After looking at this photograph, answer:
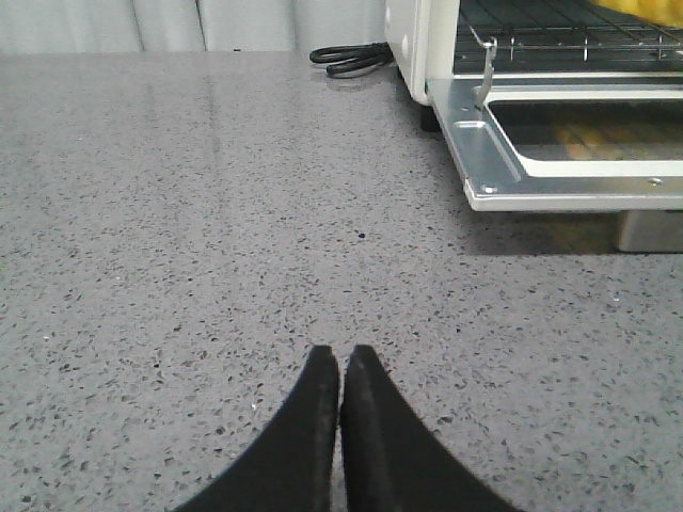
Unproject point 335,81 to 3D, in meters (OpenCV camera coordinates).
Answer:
(-0.006, -0.149, 0.515)

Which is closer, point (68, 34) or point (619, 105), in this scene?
point (619, 105)

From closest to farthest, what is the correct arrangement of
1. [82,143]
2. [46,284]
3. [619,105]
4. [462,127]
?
1. [46,284]
2. [462,127]
3. [619,105]
4. [82,143]

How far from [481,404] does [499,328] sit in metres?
0.041

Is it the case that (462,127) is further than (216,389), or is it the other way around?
(462,127)

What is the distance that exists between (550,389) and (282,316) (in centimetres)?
10.6

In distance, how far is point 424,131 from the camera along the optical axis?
39.8 centimetres

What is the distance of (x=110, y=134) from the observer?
1.309 feet

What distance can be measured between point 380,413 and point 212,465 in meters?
0.100

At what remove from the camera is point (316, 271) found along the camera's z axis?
0.247 meters

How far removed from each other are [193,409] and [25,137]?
314 mm

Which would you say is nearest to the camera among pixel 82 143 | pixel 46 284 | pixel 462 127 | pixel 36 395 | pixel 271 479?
pixel 271 479

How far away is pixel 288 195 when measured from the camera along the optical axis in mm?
313

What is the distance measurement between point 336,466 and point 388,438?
0.097 feet

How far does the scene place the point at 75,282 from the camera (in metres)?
0.243

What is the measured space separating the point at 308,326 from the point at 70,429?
0.089 metres

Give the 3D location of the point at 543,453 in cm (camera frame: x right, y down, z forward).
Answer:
(6.2, 6.8, 16.4)

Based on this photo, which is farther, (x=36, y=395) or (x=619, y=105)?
(x=619, y=105)

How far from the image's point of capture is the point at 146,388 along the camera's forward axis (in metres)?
0.189

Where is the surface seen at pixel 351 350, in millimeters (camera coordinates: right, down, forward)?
(4, 45, 203)

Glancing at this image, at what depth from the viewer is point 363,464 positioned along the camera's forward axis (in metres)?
0.074

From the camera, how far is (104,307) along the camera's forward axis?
227mm

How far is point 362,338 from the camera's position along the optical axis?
20.8 cm
